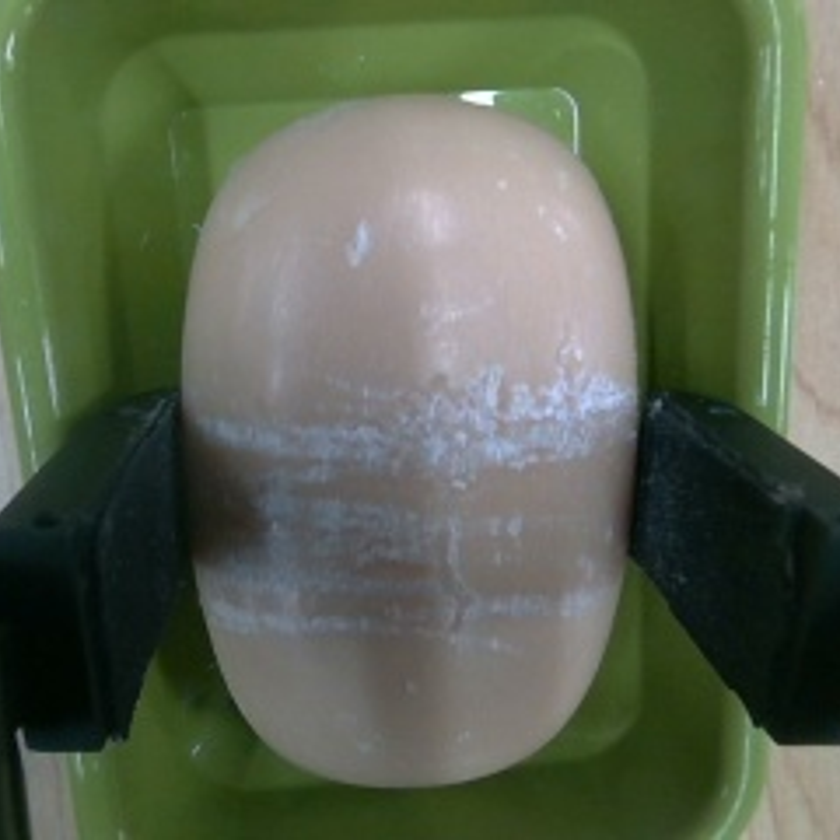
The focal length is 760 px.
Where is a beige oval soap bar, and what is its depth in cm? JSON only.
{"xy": [411, 323], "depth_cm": 7.1}
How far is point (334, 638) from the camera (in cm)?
7.9
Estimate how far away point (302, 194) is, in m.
0.073
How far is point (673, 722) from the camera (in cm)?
10.2
